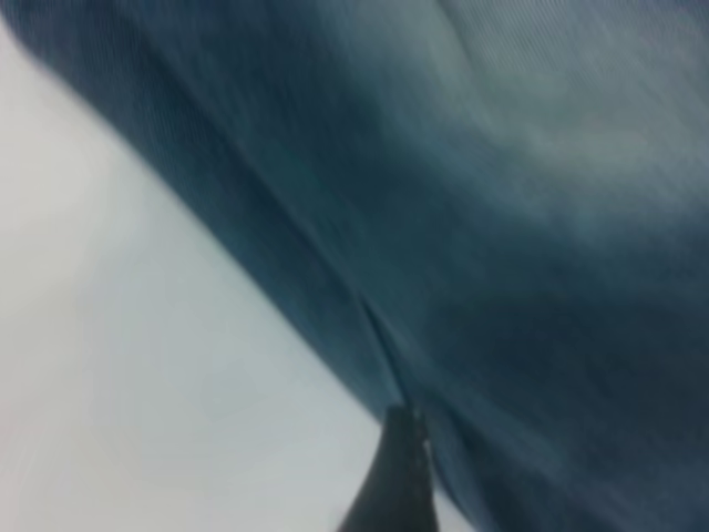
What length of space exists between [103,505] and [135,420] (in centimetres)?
3.0

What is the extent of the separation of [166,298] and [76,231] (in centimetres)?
4.2

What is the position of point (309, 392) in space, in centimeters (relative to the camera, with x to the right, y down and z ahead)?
(-1.3, 4.1, 23.0)

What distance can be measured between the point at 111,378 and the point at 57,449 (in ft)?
0.10

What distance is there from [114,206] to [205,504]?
0.359 feet

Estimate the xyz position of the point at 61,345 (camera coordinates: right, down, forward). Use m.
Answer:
(-0.101, 0.026, 0.239)

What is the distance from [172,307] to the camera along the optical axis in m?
0.24

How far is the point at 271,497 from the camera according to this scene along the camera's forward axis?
0.22 m

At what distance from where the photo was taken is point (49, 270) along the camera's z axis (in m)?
0.24

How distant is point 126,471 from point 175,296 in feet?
0.20

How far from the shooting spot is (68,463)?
0.23 m

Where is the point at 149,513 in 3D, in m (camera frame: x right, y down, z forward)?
(-0.067, 0.081, 0.227)

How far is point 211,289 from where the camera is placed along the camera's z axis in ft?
0.78

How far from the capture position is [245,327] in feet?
0.77

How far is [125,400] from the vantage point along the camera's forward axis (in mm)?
234

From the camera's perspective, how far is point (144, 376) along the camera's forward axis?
23.4cm

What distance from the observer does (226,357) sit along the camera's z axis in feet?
0.77
